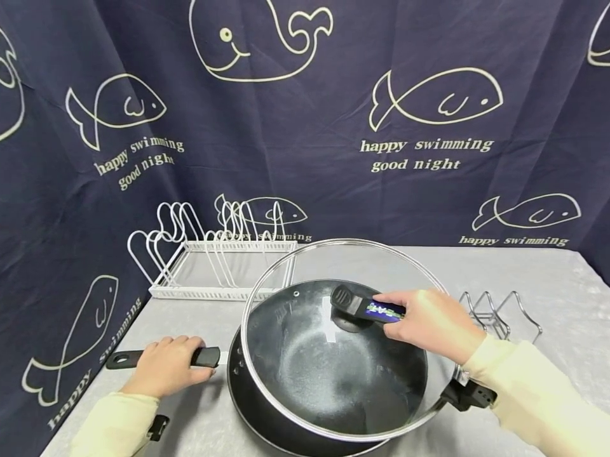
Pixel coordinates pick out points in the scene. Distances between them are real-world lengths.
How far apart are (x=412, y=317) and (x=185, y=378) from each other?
0.321 metres

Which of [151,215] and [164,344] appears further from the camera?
[151,215]

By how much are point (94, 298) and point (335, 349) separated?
43.0cm

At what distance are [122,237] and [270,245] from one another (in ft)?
1.048

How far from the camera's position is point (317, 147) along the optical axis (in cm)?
60.1

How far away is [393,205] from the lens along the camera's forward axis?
0.688 meters

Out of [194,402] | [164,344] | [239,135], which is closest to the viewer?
[164,344]

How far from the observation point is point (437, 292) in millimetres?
316

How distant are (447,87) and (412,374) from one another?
0.529 metres

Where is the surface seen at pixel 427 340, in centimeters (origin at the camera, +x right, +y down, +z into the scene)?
(12.1, 12.4, 29.0)

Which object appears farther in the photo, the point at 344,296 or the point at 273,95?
the point at 273,95

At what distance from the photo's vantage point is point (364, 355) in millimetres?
527

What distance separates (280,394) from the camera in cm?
50.2

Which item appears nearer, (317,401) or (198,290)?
(317,401)

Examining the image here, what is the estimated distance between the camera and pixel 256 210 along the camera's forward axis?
747 millimetres

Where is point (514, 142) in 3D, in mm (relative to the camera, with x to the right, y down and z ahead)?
(411, -187, 566)

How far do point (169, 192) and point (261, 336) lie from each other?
0.449 m

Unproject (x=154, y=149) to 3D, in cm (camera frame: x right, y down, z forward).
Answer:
(-33.9, -19.9, 69.4)

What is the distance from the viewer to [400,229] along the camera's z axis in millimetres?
733

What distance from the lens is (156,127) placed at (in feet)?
2.160

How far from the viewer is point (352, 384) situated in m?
0.498

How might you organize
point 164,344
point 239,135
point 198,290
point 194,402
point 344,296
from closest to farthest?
point 344,296
point 164,344
point 194,402
point 239,135
point 198,290

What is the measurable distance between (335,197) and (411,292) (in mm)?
399
